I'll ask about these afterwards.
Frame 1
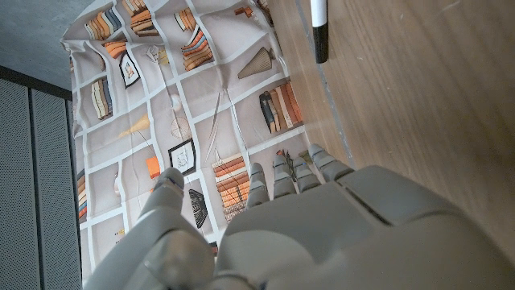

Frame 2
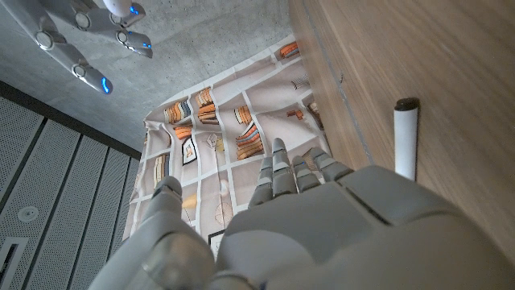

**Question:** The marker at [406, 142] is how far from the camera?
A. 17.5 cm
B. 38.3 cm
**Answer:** A. 17.5 cm

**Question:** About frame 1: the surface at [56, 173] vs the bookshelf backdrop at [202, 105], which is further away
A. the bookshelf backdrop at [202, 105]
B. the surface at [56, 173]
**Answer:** B. the surface at [56, 173]

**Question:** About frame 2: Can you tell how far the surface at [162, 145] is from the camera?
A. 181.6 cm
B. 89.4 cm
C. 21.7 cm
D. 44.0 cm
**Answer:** B. 89.4 cm

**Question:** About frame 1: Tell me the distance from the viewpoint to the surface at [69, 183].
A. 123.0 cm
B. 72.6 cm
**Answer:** A. 123.0 cm

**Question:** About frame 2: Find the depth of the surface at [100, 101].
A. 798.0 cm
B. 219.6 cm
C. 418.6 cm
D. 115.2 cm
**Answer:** D. 115.2 cm

